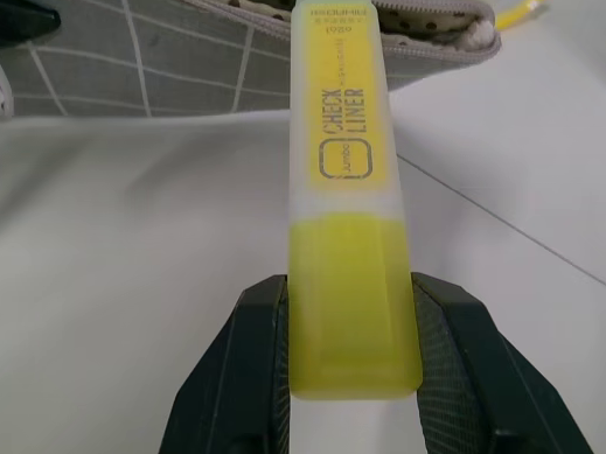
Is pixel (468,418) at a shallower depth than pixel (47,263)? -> yes
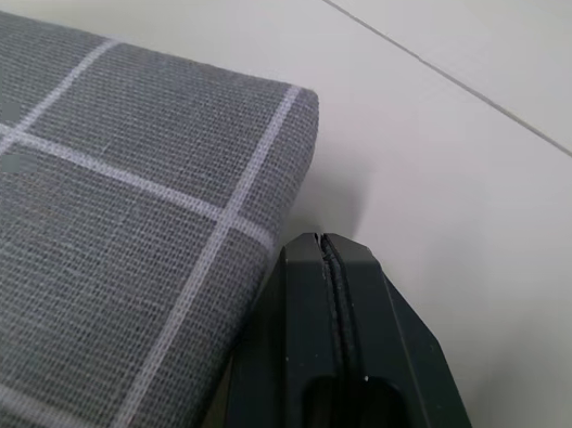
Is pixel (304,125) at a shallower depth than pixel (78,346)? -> no
